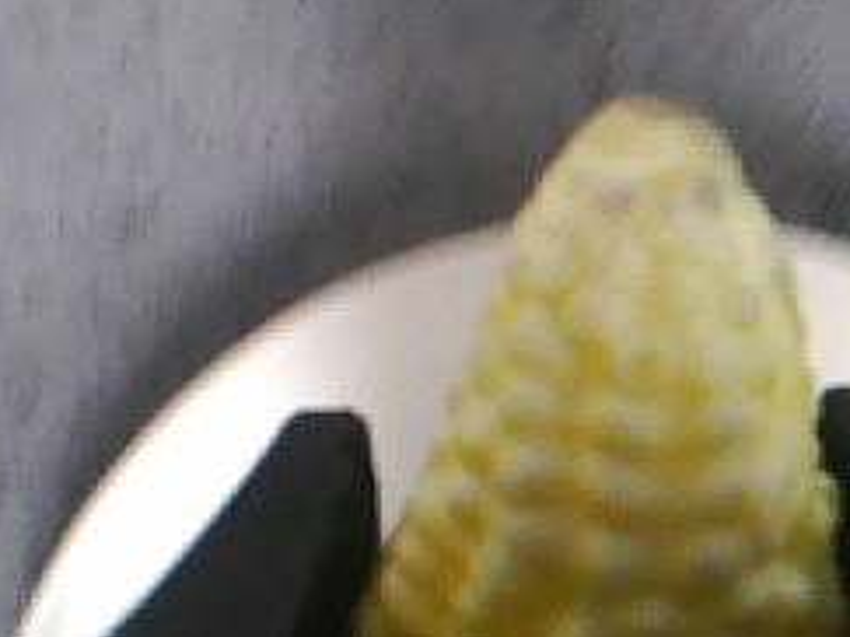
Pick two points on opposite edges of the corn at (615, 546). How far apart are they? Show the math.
True size ≈ 2.4 cm
Endpoints: (386, 546), (830, 546)
Size in the image = 830 - 386 = 444 px
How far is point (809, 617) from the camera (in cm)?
8.7
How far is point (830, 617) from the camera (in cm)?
8.8
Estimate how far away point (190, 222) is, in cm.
27.8
